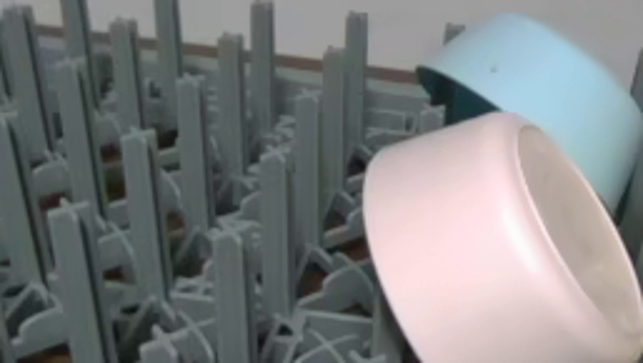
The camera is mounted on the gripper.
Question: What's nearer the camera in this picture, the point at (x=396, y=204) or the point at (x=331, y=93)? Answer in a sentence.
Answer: The closer one is the point at (x=396, y=204).

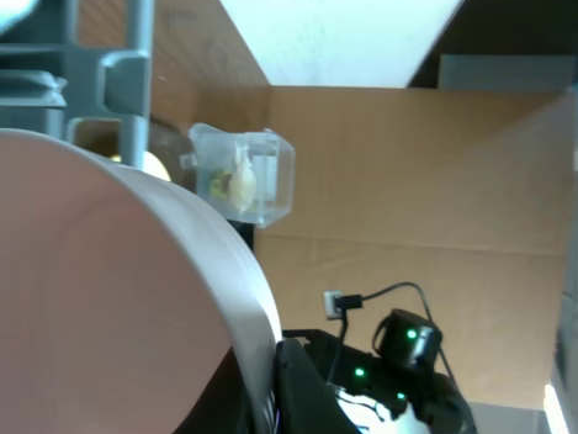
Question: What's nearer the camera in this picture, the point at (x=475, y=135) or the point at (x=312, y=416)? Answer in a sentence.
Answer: The closer one is the point at (x=312, y=416).

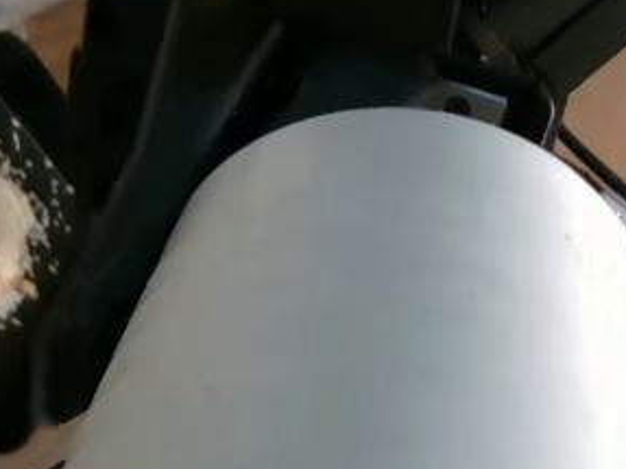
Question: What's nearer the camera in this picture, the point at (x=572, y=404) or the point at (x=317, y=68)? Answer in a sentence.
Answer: The closer one is the point at (x=572, y=404).

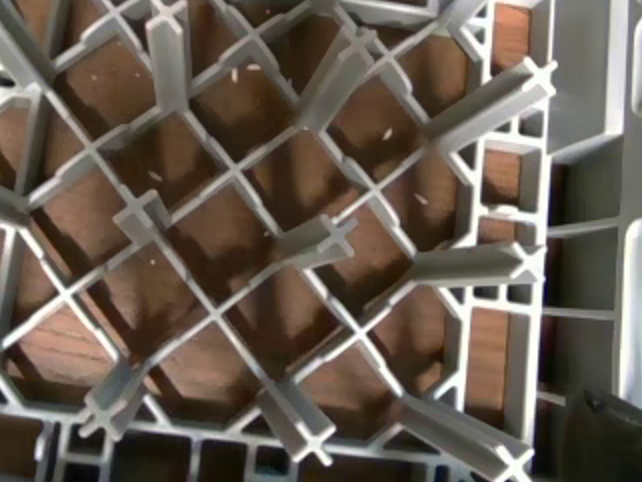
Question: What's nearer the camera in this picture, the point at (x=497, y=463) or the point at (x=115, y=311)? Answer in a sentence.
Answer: The closer one is the point at (x=497, y=463).

